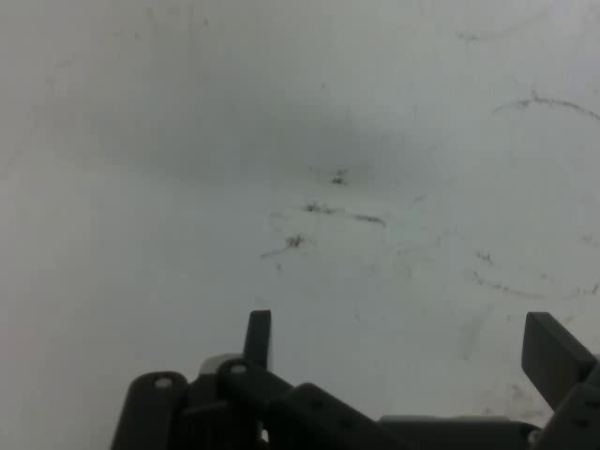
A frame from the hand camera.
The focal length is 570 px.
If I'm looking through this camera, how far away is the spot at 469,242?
Roughly 32.4 centimeters.
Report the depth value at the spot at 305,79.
Roughly 33.6 centimeters.
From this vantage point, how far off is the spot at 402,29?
Roughly 32.9 centimeters.
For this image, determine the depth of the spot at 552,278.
Roughly 31.9 centimeters.
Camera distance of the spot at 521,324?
Roughly 32.1 centimeters.
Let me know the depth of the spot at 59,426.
Roughly 35.3 centimeters.
